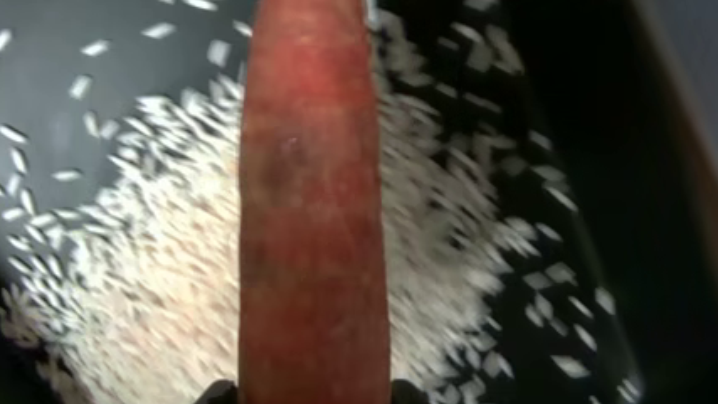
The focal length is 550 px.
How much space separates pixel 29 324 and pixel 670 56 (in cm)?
19.2

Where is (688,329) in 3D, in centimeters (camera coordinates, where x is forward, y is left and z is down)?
(17.0, -9.7, 3.8)

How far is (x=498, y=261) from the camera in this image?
0.165 m

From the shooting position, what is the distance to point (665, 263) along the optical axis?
0.532 ft

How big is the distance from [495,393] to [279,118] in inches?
5.40

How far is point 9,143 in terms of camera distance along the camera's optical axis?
0.437 ft

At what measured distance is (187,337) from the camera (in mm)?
155

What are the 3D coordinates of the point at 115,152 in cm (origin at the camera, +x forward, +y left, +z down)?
(13.7, 6.4, -1.3)

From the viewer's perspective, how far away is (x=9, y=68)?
0.128 meters

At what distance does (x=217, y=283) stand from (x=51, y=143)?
2.27 inches

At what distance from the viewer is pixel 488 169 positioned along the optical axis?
6.09 inches

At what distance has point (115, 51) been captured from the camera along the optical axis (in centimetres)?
13.0

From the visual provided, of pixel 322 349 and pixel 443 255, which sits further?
pixel 443 255

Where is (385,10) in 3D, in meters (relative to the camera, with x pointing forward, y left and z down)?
(0.137, -0.006, -0.047)

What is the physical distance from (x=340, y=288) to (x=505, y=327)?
0.111 meters

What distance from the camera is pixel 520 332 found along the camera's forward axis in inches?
6.87

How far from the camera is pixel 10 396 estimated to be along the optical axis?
15.0 centimetres

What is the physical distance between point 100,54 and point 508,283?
0.426ft

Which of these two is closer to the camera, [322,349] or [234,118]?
[322,349]

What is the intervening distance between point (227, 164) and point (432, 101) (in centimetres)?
5.6

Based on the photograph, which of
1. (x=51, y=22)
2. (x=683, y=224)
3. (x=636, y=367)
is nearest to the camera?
(x=51, y=22)

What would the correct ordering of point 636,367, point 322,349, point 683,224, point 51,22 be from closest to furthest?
1. point 322,349
2. point 51,22
3. point 683,224
4. point 636,367
